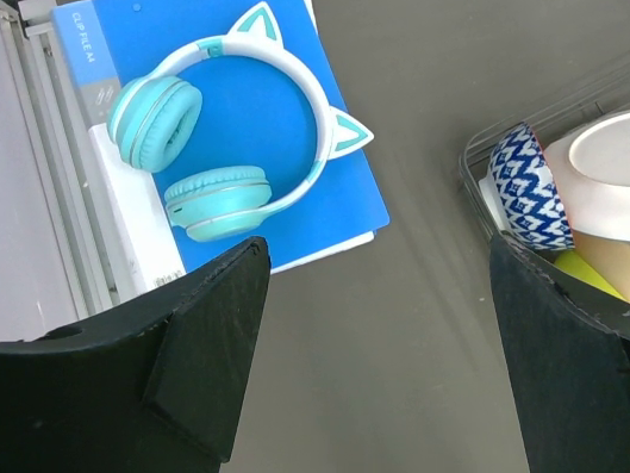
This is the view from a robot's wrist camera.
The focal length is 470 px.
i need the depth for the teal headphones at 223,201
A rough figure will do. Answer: 38 centimetres
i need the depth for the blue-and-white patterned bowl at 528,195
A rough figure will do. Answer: 36 centimetres
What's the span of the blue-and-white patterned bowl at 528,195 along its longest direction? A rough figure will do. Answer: 10 centimetres
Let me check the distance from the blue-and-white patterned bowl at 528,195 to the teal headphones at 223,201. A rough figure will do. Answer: 24 centimetres
